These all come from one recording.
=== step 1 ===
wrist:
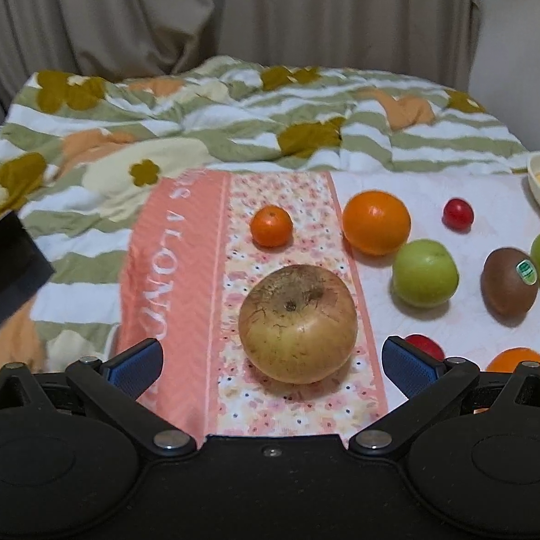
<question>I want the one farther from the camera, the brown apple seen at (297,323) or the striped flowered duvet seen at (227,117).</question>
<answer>striped flowered duvet</answer>
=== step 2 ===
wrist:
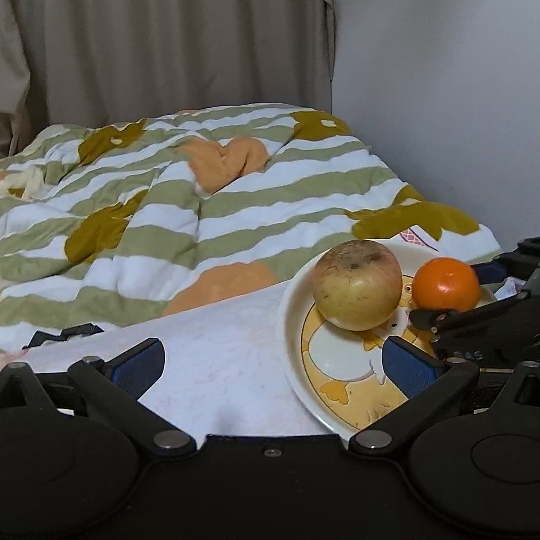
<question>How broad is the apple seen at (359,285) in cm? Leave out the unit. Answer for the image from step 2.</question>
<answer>7.0</answer>
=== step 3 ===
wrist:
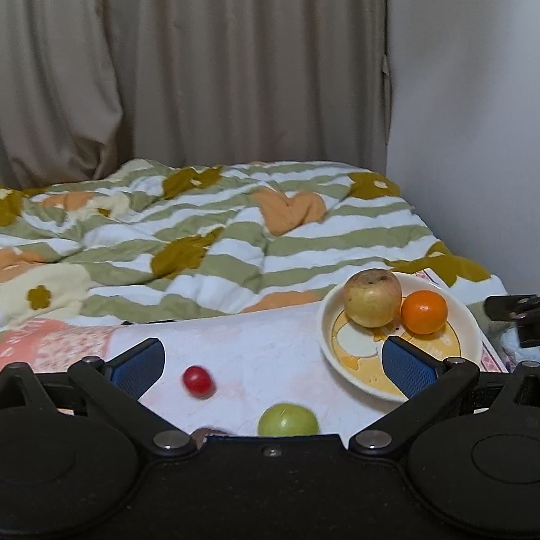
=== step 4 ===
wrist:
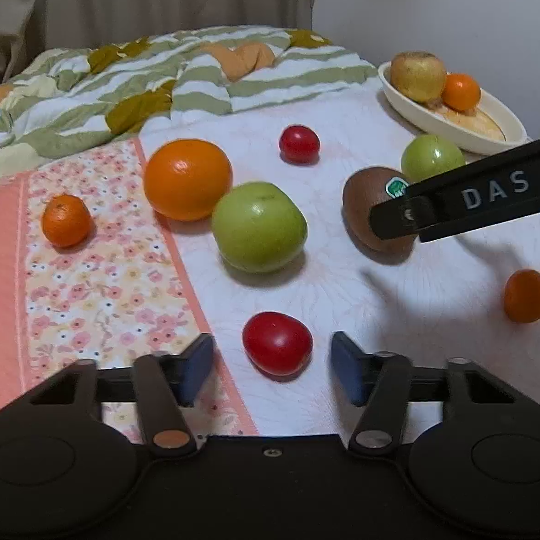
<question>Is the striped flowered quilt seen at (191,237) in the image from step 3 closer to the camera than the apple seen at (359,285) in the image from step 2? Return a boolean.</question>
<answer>false</answer>
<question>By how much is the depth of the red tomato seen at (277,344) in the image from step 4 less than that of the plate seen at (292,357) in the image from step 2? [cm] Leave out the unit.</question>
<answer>8.2</answer>
